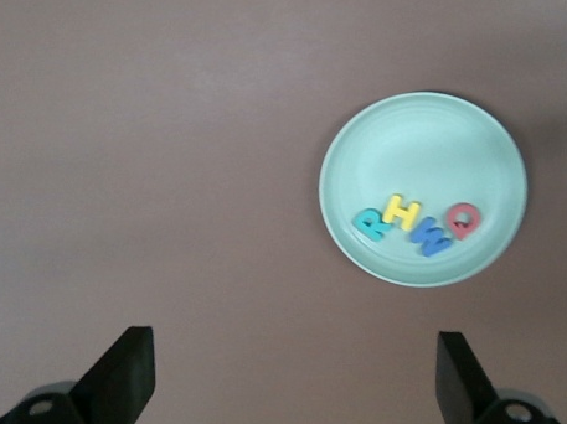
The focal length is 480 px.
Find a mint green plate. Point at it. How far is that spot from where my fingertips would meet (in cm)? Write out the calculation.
Where the fingertips would meet: at (296, 355), depth ≈ 16.4 cm
Mint green plate: at (431, 149), depth ≈ 48.7 cm
Ahead = object depth - fingertip depth = 48.7 - 16.4 = 32.3 cm
Right of the fingertips ≈ 11.6 cm
Down from the fingertips ≈ -8.7 cm
Distance = sqrt(ahead^2 + right^2 + down^2) = sqrt(32.3^2 + 11.6^2 + (-8.7)^2) = 35.4 cm
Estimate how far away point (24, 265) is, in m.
0.591
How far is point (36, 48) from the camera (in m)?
0.524
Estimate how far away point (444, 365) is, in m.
0.139
